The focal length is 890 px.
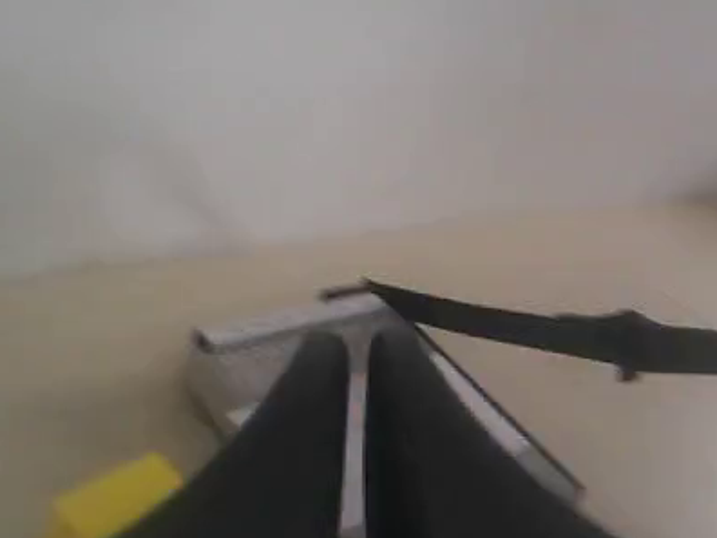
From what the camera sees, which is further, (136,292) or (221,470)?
(136,292)

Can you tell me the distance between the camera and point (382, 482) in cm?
8.3

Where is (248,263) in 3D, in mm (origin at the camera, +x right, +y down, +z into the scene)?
(-100, -5, 813)

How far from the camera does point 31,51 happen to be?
0.599 meters

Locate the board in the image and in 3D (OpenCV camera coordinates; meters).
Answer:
(256, 334), at (-0.072, 0.046, 0.639)

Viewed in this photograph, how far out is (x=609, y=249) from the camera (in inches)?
41.48

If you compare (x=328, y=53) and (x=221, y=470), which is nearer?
(x=221, y=470)

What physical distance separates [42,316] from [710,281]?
29.53 inches

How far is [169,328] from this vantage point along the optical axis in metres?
0.701

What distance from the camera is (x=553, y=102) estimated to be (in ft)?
3.099

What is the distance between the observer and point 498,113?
0.906m

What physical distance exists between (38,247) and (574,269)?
0.562 meters

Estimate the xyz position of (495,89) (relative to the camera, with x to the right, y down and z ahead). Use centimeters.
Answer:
(13.7, -18.0, 88.1)

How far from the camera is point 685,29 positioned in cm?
98.2

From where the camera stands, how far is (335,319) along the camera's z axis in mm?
686

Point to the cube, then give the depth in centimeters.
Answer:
(109, 502), 46.9 centimeters

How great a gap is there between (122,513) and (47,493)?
9.6cm

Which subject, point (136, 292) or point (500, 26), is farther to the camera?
point (500, 26)

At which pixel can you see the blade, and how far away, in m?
(553,326), 0.611 m
